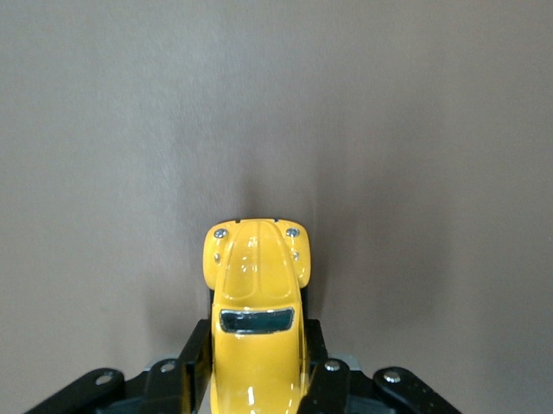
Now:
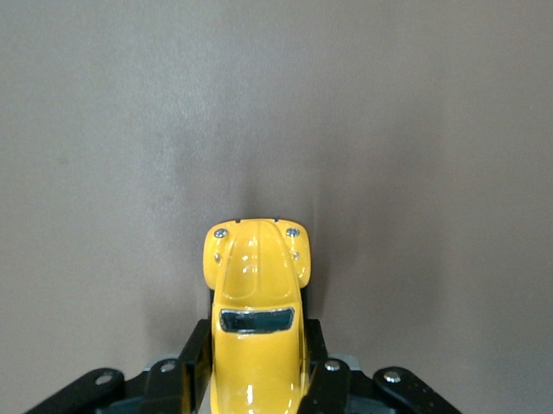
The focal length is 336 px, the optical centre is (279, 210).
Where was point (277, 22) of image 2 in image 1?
[306, 175]
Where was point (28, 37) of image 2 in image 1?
[71, 201]
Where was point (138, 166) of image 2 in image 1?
[176, 313]
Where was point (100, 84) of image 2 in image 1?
[138, 240]
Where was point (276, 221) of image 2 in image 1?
moved
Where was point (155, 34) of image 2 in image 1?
[188, 192]
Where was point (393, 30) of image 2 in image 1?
[419, 177]
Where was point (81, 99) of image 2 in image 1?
[121, 255]
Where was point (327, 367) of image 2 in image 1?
on the gripper
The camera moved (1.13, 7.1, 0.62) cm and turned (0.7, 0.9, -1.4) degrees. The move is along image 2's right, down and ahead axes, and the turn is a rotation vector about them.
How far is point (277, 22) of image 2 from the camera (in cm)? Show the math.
In image 1: (306, 175)
Lens distortion: small
With the camera's turn undone = (306, 175) rotated by (-0.7, -0.9, 1.4) degrees = (301, 180)
Disparity in y = 180 - 22 = 158 px
Pixels from centre = 180 - 210 = -30 px
Depth = (focal length * move down - pixels from centre * move ahead) / disparity = (336 * 7.1 - (-30) * 0.62) / 158 = (2385.6 - (-18.6)) / 158 = 2404.2 / 158 = 15.2 cm
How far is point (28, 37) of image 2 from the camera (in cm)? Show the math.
In image 1: (71, 201)
Lens distortion: small
With the camera's turn undone = (71, 201) rotated by (-0.7, -0.9, 1.4) degrees = (64, 200)
Disparity in y = 200 - 37 = 163 px
Pixels from centre = 200 - 210 = -10 px
Depth = (focal length * move down - pixels from centre * move ahead) / disparity = (336 * 7.1 - (-10) * 0.62) / 163 = (2385.6 - (-6.2)) / 163 = 2391.8 / 163 = 14.7 cm
